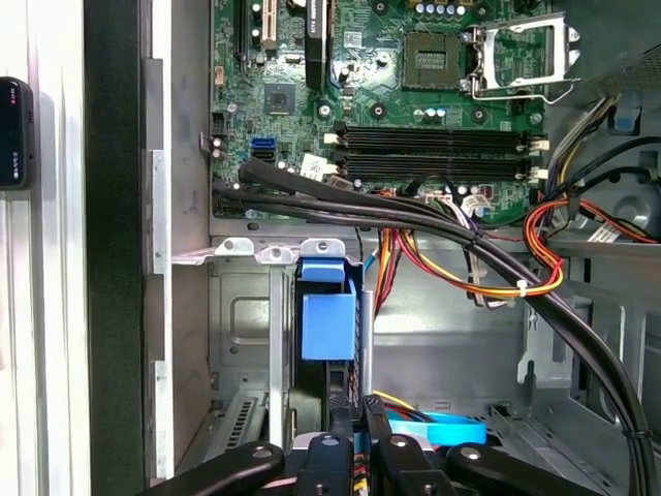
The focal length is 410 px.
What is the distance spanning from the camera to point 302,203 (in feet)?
0.76

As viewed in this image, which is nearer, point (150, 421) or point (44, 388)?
point (150, 421)

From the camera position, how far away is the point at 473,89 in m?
0.30

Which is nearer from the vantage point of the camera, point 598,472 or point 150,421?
point 150,421

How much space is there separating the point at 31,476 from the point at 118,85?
1.109 feet

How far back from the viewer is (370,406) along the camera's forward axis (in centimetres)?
14.2

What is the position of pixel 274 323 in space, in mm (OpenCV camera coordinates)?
(-22, 28, 163)

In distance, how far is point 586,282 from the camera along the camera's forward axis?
25.9cm

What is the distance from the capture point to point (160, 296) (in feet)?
0.49

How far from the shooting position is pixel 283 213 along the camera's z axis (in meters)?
0.24

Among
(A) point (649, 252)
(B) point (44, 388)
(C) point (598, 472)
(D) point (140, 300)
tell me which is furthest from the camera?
(B) point (44, 388)

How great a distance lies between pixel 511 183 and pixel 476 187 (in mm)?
34

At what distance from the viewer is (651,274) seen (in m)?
0.21

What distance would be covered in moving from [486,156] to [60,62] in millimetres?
325

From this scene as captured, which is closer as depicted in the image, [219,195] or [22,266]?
[219,195]

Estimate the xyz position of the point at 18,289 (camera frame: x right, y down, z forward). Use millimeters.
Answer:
(-241, 29, 311)

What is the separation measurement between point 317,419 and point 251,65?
0.802ft

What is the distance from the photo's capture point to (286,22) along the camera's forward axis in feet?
0.96

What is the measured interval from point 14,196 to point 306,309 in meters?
0.28

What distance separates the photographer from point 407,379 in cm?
32.7

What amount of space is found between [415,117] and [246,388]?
0.797ft

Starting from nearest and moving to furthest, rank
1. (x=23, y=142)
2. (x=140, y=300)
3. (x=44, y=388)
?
(x=140, y=300) → (x=23, y=142) → (x=44, y=388)

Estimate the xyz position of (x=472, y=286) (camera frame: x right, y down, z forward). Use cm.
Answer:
(8.0, 1.9, 22.9)
